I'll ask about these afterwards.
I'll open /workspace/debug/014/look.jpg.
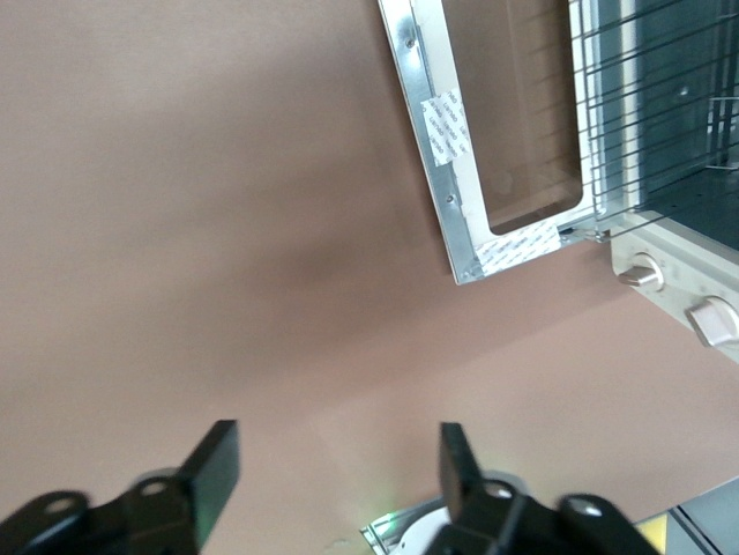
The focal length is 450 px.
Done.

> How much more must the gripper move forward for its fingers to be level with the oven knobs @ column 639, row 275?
Around 238 mm.
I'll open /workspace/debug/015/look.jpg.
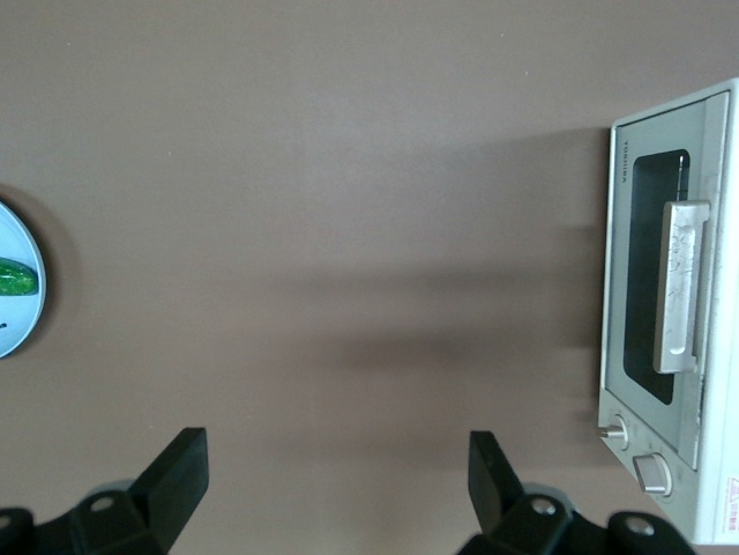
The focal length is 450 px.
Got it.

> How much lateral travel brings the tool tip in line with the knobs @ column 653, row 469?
Right: 264 mm.
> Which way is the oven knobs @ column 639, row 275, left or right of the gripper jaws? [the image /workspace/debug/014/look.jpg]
Right.
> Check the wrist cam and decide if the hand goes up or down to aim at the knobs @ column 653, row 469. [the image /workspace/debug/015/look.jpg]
Down.
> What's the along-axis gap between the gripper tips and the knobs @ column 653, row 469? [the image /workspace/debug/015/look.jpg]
Around 232 mm.
